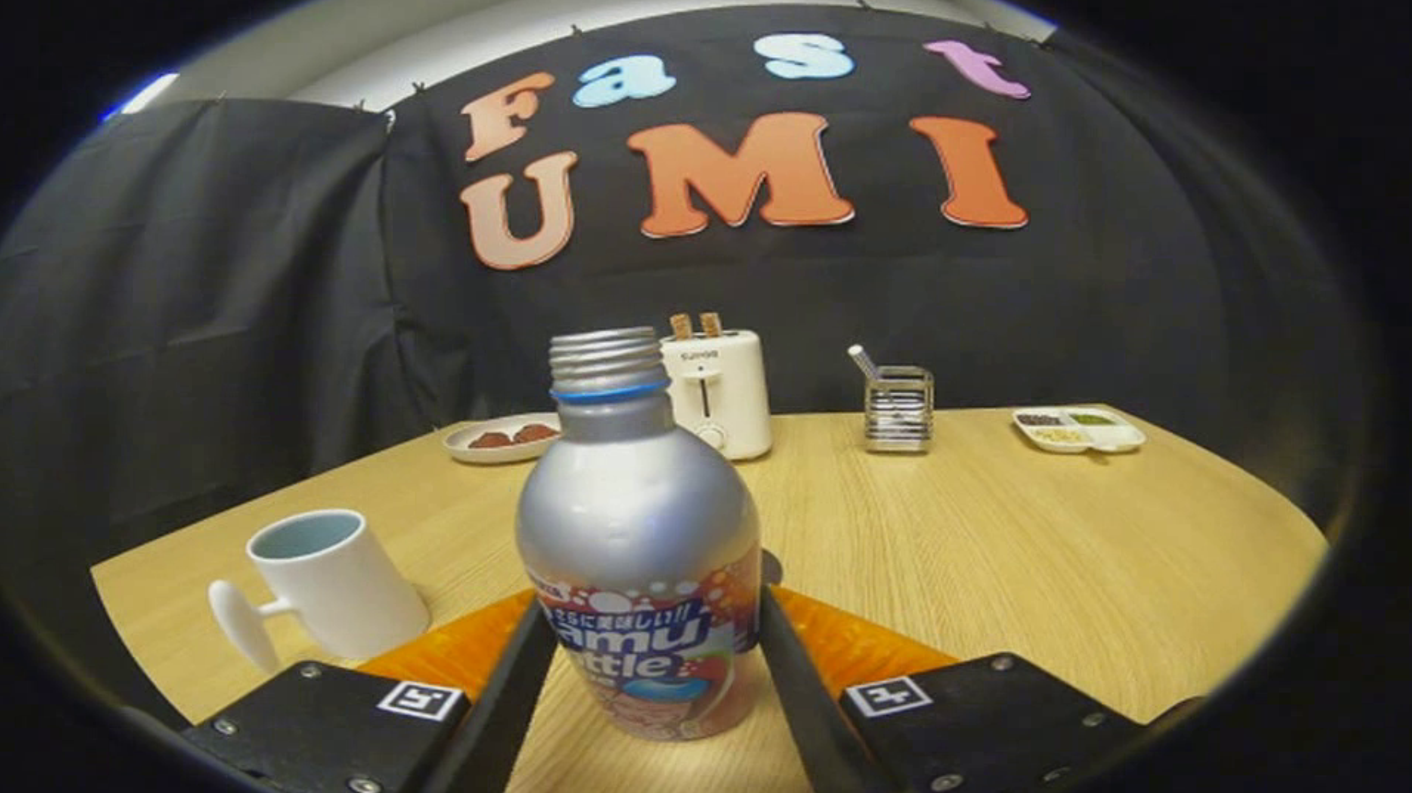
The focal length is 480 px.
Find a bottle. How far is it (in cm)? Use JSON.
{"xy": [640, 542], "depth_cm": 10.4}
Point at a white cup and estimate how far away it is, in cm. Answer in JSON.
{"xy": [334, 584], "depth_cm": 19.9}
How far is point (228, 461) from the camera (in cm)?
65.2
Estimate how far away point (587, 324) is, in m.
0.91
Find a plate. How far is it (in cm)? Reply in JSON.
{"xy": [467, 454], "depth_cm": 62.0}
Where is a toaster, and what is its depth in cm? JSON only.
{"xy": [720, 390], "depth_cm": 52.0}
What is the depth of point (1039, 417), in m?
0.48
